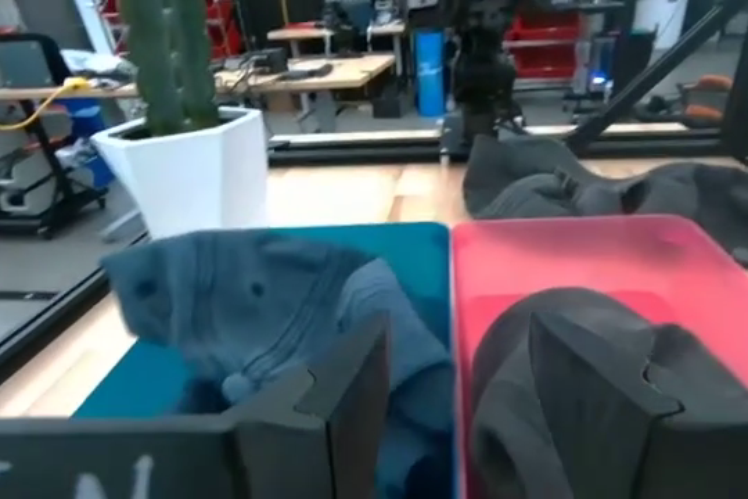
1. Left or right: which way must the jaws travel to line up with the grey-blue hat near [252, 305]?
It's left for the grey-blue hat near [252, 305].
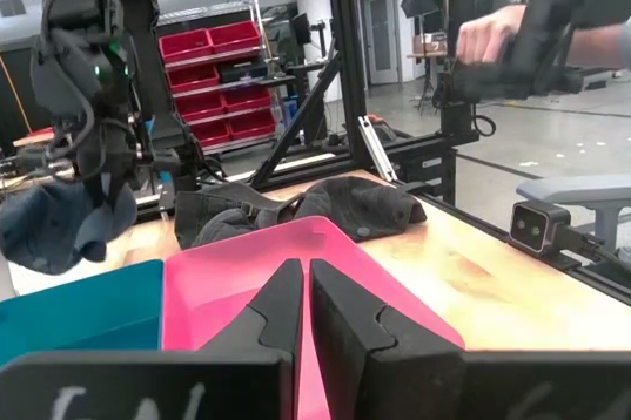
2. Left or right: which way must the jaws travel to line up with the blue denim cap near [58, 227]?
It's left for the blue denim cap near [58, 227].
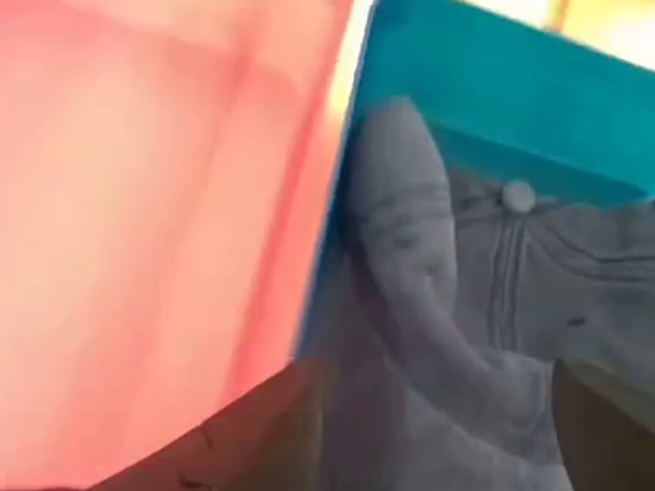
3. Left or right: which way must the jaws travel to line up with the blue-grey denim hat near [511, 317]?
It's right for the blue-grey denim hat near [511, 317].
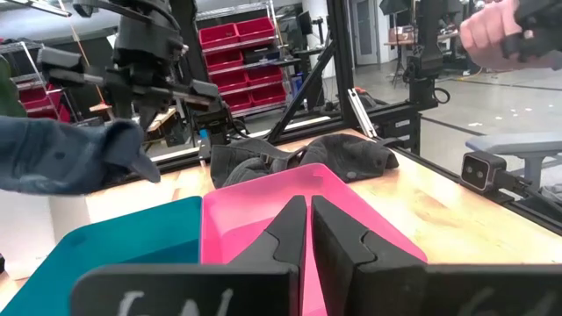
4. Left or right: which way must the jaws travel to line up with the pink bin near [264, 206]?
It's left for the pink bin near [264, 206].
